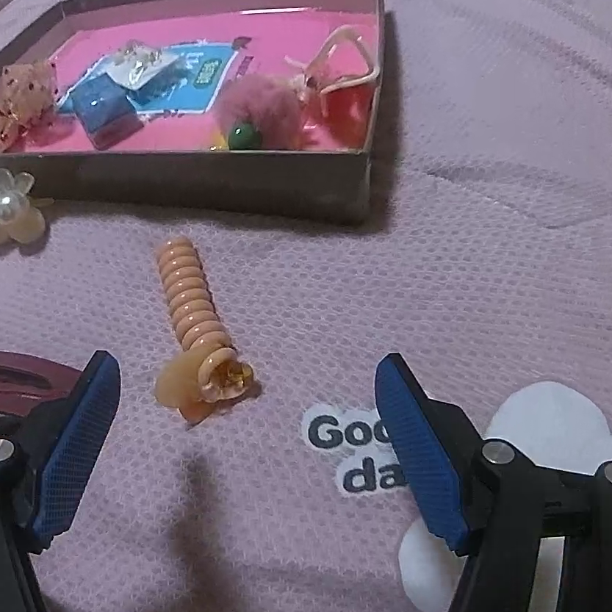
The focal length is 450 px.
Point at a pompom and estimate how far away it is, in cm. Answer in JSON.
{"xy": [261, 101], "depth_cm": 18.3}
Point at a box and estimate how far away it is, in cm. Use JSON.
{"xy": [306, 184], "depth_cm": 18.5}
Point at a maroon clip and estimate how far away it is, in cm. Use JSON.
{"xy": [0, 382], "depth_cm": 16.5}
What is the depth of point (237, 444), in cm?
15.1
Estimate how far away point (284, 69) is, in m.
0.277
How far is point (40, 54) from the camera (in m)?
0.364
